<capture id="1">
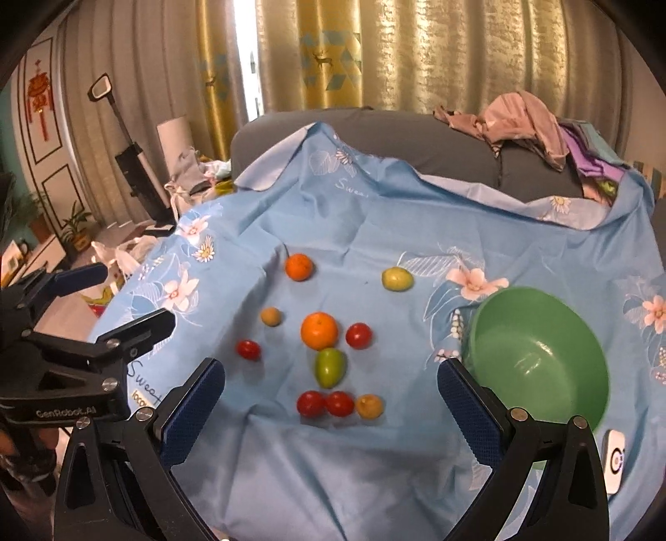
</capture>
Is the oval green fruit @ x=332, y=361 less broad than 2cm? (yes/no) No.
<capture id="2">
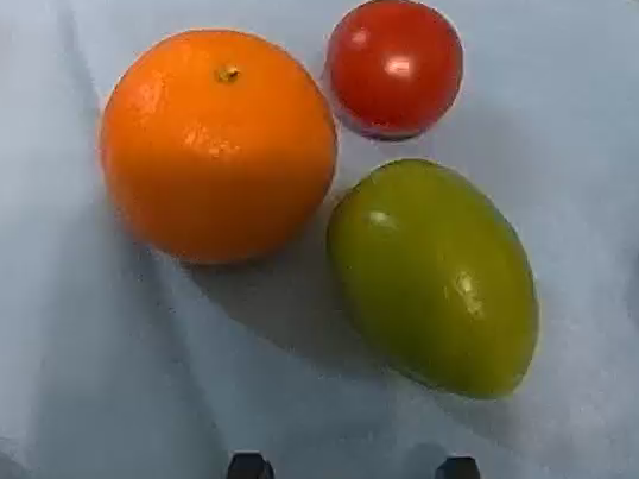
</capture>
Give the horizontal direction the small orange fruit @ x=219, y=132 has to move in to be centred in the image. Right.
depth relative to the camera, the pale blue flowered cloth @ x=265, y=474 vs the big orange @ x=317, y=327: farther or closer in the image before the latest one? Closer.
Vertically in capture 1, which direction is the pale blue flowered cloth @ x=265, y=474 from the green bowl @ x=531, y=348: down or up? Down.
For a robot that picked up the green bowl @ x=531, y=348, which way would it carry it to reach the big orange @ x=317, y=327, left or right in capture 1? Left.
